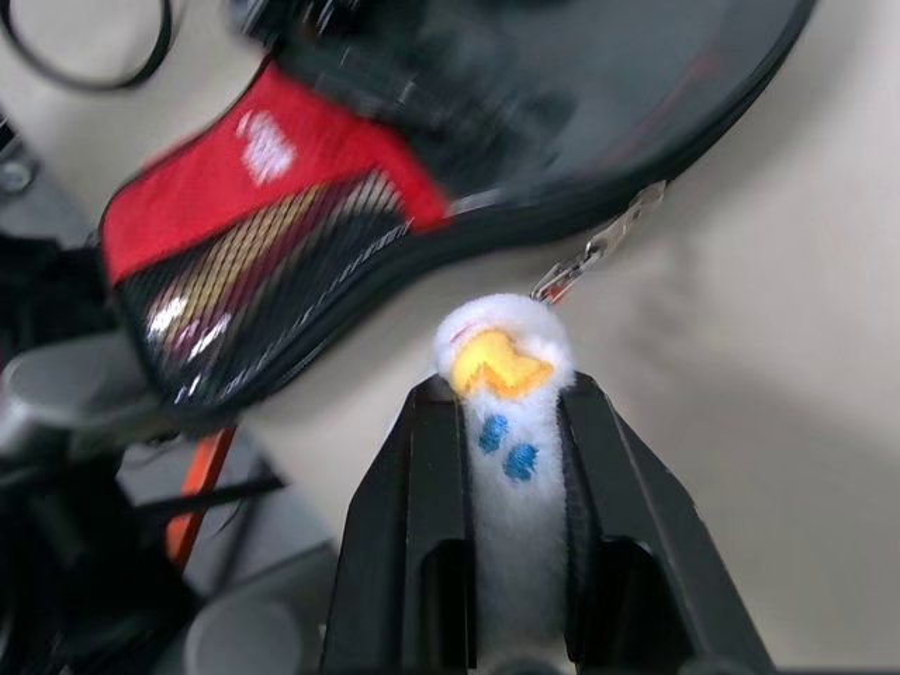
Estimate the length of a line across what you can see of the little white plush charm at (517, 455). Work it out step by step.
Physical size ~ 5.3 cm
Endpoints: (494, 294), (545, 643)
Apparent size = sqrt((545 - 494)**2 + (643 - 294)**2) = 353 px
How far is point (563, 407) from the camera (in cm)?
7.5
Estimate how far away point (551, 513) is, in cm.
6.8
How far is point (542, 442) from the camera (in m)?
0.071
